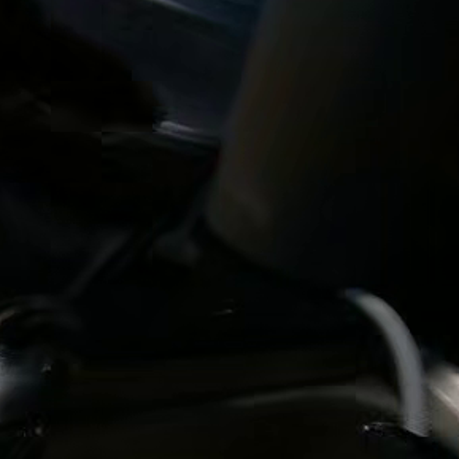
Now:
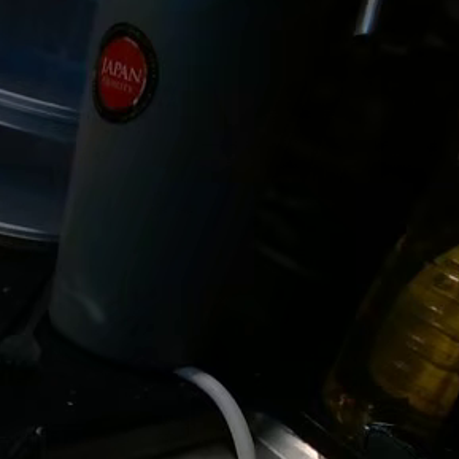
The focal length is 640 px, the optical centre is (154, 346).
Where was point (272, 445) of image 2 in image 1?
[434, 384]
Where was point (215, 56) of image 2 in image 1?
out of view
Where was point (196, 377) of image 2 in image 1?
[362, 299]
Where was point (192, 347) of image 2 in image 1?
[363, 266]
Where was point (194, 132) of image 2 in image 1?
[412, 3]
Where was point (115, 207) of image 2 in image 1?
[300, 95]
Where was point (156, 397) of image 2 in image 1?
[317, 316]
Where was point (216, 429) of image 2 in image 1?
[378, 360]
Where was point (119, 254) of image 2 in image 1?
[297, 151]
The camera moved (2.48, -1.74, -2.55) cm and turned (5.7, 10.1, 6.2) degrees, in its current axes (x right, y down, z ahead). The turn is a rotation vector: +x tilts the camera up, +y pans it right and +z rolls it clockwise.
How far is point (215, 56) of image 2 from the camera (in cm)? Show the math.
Same point in image 1: out of view, so can't triangulate
Estimated depth ≈ 31.2 cm
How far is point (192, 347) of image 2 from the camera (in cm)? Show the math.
Same point in image 1: (363, 266)
Lens distortion: small
With the camera's turn undone = (363, 266) rotated by (-5.7, -10.1, -6.2) degrees = (237, 317)
Shift in x = 237 − 192 = 45 px
Pixels from centre = 237 − 154 = 83 px
Depth = (focal length × move right − pixels from centre × move ahead) / shift = (640 × 2.48 − 83 × (-2.55)) / 45 = (1587.2 − (-211.65)) / 45 = 1798.85 / 45 = 40.0 cm
